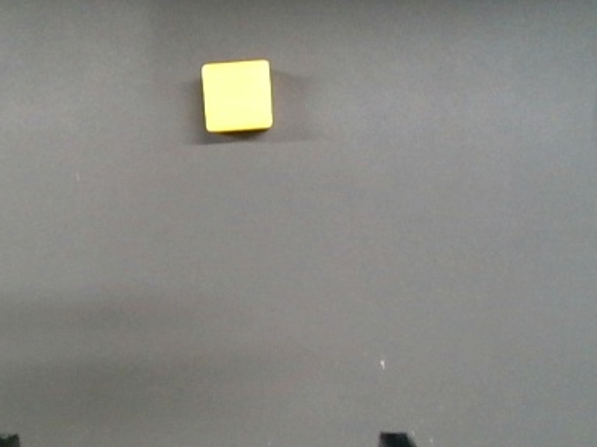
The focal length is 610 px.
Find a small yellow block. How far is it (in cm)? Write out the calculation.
Location: (235, 87)
Endpoints: (235, 61), (240, 129)
Apparent size = sqrt((240 - 235)**2 + (129 - 61)**2) = 68 px
Real size ~ 5.0 cm
Depth = focal length * real size / apparent size = 610 * 5.0 / 68 = 44.9 cm
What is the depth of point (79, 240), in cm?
52.6
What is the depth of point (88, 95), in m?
0.507
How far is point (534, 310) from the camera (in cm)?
51.7
